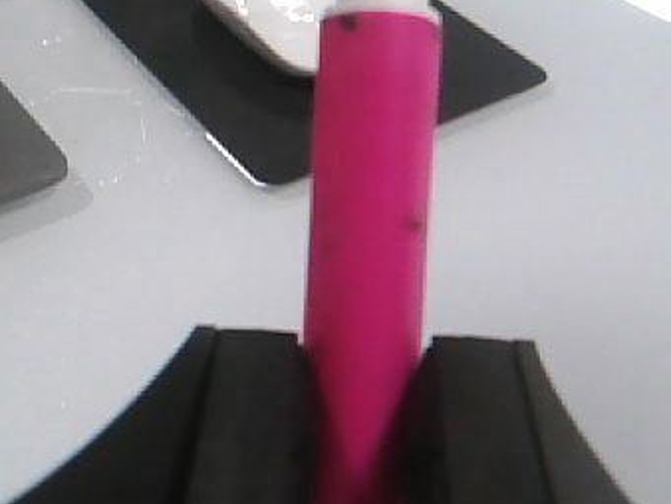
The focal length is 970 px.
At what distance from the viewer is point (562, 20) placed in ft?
1.67

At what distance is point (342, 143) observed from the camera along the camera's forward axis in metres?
0.11

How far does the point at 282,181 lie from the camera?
0.40 meters

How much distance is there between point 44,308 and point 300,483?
0.27 metres

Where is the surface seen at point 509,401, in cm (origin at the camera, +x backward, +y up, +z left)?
(-10.1, -1.5, -1.8)

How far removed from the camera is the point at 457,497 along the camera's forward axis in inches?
3.40

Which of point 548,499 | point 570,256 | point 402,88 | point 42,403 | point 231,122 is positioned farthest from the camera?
point 231,122

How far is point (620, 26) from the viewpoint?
1.662 feet

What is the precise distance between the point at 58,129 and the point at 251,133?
0.270 feet

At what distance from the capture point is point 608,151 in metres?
0.43

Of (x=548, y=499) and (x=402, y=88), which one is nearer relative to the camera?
(x=548, y=499)

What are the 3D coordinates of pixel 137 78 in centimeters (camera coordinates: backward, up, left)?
(-45.1, 8.1, 9.2)

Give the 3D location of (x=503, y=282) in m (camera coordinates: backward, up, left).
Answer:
(-0.364, -0.011, -0.063)

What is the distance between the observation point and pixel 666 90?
46.4 centimetres

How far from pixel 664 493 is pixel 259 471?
24.1 centimetres

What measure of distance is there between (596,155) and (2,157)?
0.815ft

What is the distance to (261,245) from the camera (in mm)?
373

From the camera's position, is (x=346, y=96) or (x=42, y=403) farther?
(x=42, y=403)

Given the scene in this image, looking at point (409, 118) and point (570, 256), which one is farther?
point (570, 256)

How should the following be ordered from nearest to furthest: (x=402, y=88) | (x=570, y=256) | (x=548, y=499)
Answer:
(x=548, y=499) → (x=402, y=88) → (x=570, y=256)

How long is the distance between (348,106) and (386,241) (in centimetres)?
1.6

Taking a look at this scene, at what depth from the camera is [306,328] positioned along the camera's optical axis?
0.11m

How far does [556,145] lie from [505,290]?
0.318 feet
